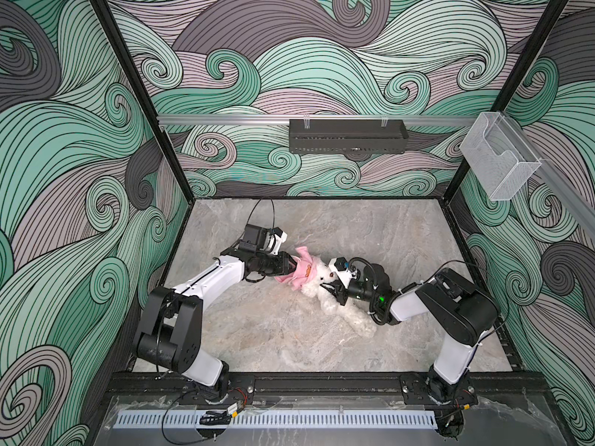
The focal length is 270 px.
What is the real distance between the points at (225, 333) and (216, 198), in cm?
62.9
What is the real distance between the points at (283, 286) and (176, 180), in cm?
66.1
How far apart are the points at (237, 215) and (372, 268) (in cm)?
69.2
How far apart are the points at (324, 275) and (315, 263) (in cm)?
4.5
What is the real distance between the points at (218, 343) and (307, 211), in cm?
61.3
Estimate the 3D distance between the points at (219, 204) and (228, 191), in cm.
8.3
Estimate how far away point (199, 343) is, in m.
0.486
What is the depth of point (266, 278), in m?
0.978
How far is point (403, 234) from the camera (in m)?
1.113
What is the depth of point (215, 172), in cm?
117.0
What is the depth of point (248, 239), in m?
0.721
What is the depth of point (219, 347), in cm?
82.7
